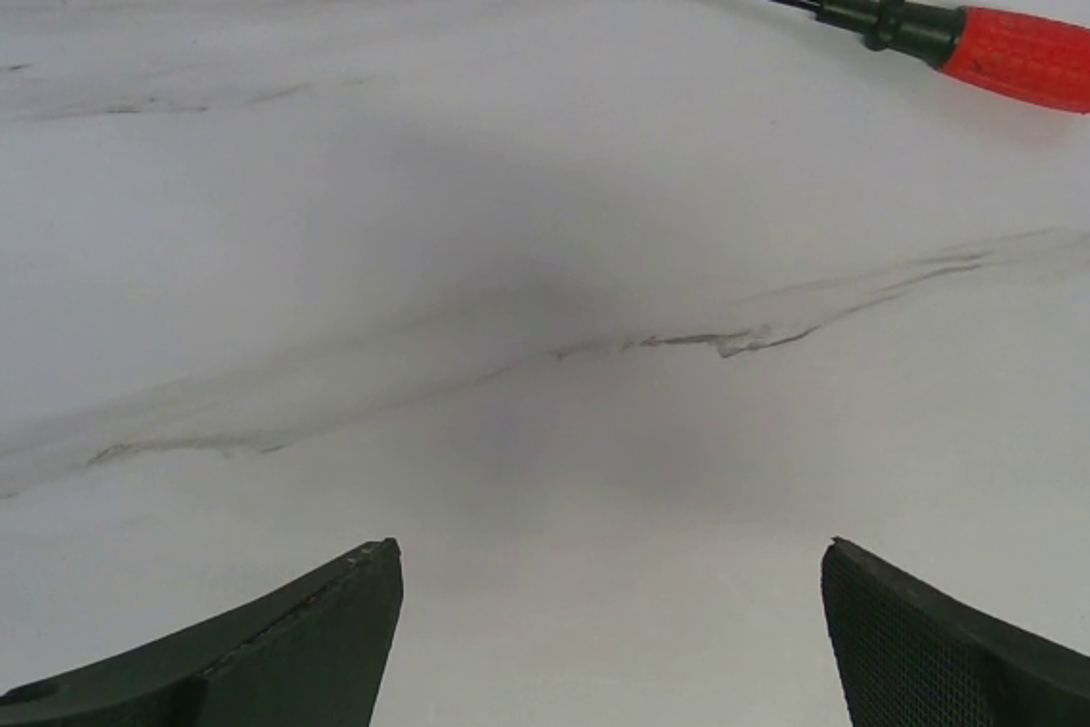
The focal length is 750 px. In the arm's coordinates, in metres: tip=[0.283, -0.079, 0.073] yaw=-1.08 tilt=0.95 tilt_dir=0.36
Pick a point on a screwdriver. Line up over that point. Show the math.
Screwdriver: pixel (1024, 56)
Spot straight below the gripper: (549, 538)
Offset right in the image ≈ 0.143 m
Offset up in the image ≈ 0.145 m
Image right, in the arm's axes = (cos(yaw), sin(yaw)) = (cos(-1.08), sin(-1.08)) = (0.471, -0.882)
Image up, in the arm's axes = (-sin(yaw), cos(yaw)) = (0.882, 0.471)
Move = offset right · image right + offset up · image up = 0.143 · (0.471, -0.882) + 0.145 · (0.882, 0.471) = (0.195, -0.058) m
New position = tip + move = (0.283, -0.079) + (0.195, -0.058) = (0.478, -0.137) m
Length of the move = √(0.195² + (-0.058)²) = 0.203 m
Already lined up (within 0.02 m)? 0.203 ≥ 0.02, so no
